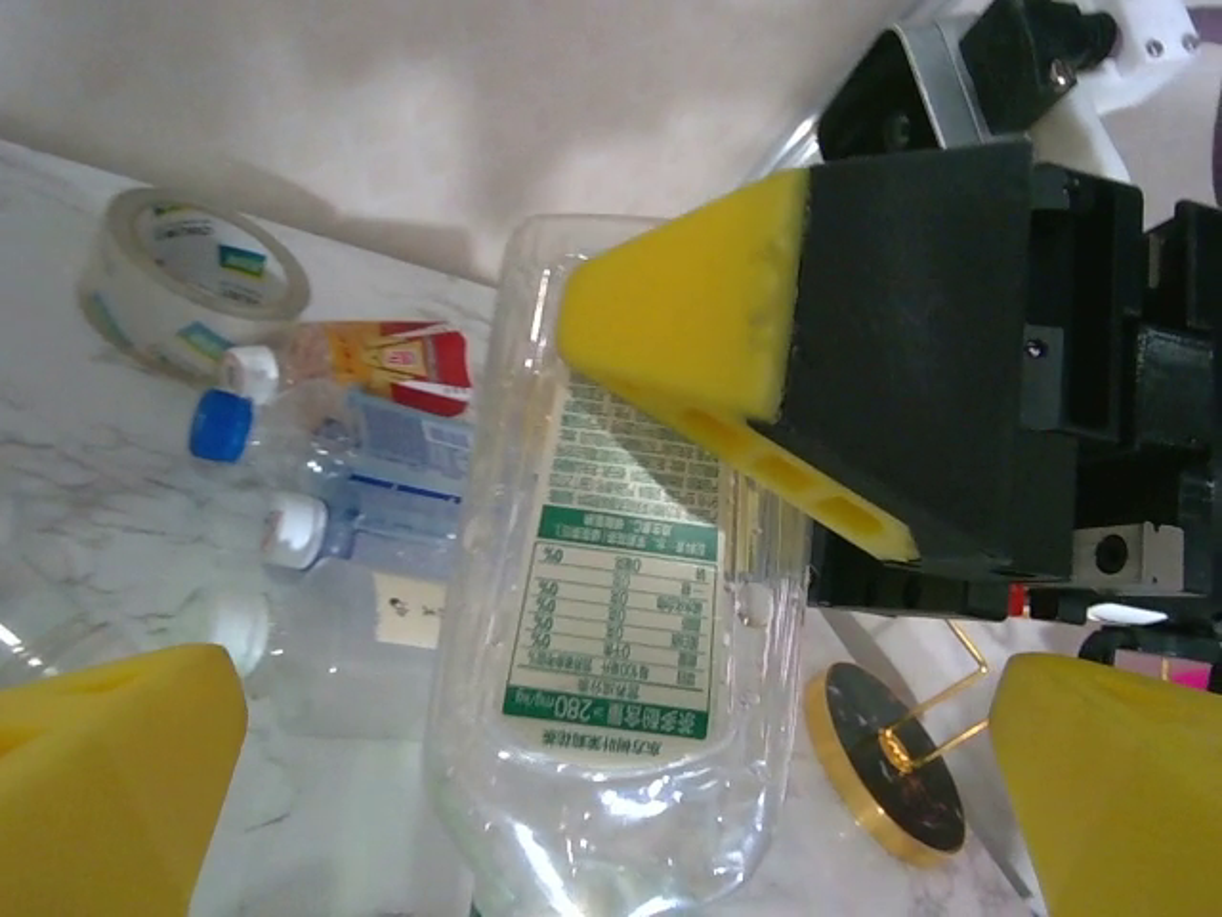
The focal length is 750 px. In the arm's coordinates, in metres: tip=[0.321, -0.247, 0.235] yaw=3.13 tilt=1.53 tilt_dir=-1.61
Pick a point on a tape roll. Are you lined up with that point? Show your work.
Tape roll: at (180, 297)
Where the gripper would land if lowered vertically: (481, 801)
Gap right in the image ≈ -0.135 m
Gap up in the image ≈ 0.269 m
Image right, in the arm's axes = (cos(yaw), sin(yaw)) = (cos(3.13), sin(3.13)) = (-1.000, 0.012)
Image up, in the arm's axes = (-sin(yaw), cos(yaw)) = (-0.012, -1.000)
Move = gap right × image right + gap up × image up = -0.135 × (-1.000, 0.012) + 0.269 × (-0.012, -1.000) = (0.132, -0.271) m
Goal = tip + move = (0.321, -0.247) + (0.132, -0.271) = (0.453, -0.518) m
Length of the move = √(0.132² + (-0.271)²) = 0.301 m
Lined up (within 0.02 m)? 0.301 ≥ 0.02, so no
